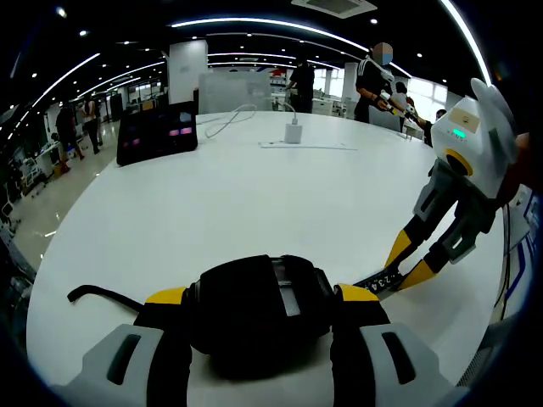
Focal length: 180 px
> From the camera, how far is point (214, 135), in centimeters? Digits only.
51.6
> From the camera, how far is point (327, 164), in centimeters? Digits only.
38.0
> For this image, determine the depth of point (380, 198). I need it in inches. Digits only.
11.3
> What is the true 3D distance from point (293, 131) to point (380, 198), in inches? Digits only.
11.0
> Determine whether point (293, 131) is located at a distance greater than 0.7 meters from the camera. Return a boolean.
false
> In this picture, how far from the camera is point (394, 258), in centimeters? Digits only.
15.2
